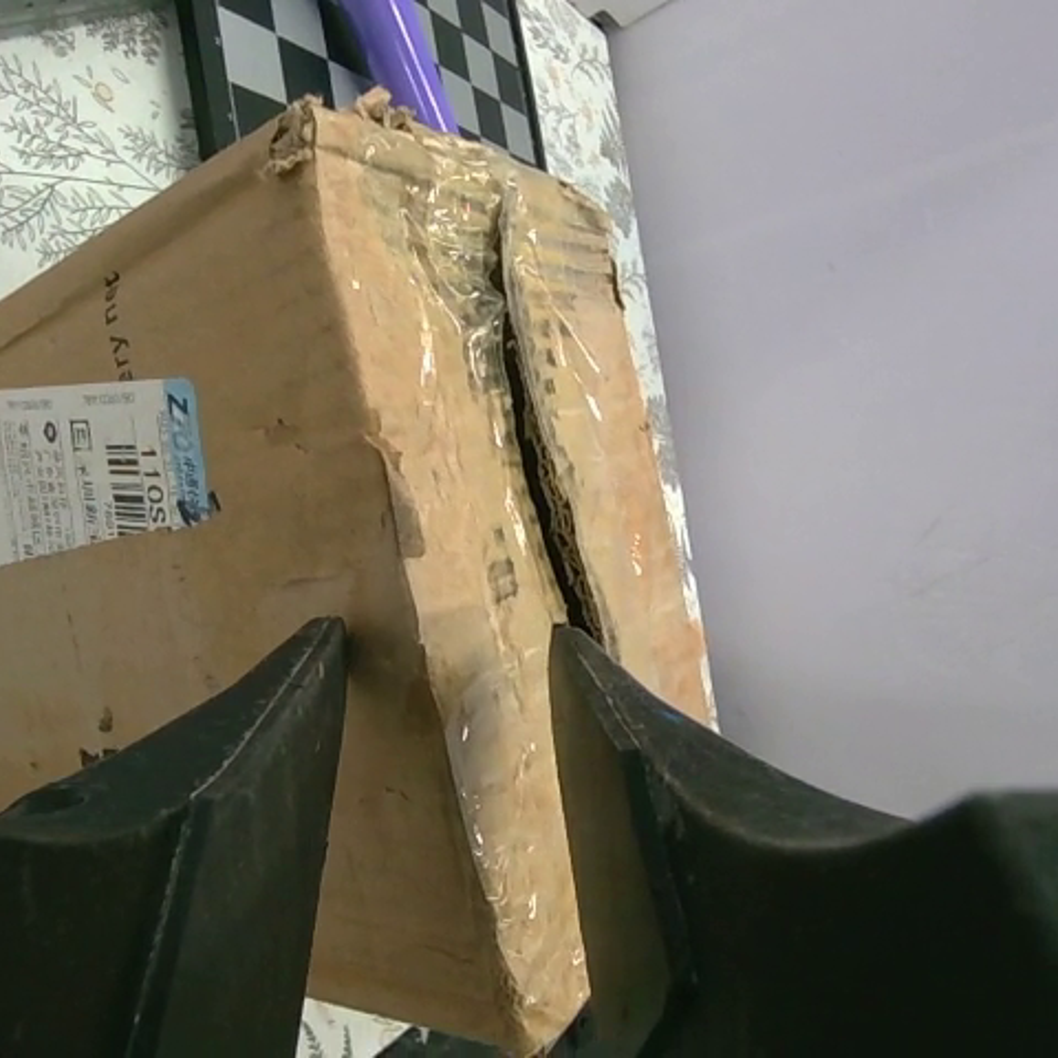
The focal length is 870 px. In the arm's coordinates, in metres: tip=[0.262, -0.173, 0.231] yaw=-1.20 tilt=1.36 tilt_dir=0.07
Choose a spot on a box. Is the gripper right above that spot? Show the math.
Box: pixel (380, 303)
Spot straight below the gripper: (81, 693)
Error right in the picture ≈ -0.029 m, ignoring height (the point only appears right of the landing spot because of the viewpoint)
Error up in the picture ≈ 0.050 m
Picture right, in the arm's axes = (cos(yaw), sin(yaw)) = (cos(-1.20), sin(-1.20)) = (0.362, -0.932)
Picture up, in the arm's axes = (-sin(yaw), cos(yaw)) = (0.932, 0.362)
Move = error right · picture right + error up · picture up = -0.029 · (0.362, -0.932) + 0.050 · (0.932, 0.362) = (0.036, 0.045) m
New position = tip + move = (0.262, -0.173) + (0.036, 0.045) = (0.298, -0.128) m
Distance to move = √(0.036² + 0.045²) = 0.058 m
Lined up (within 0.02 m)? 0.058 ≥ 0.02, so no
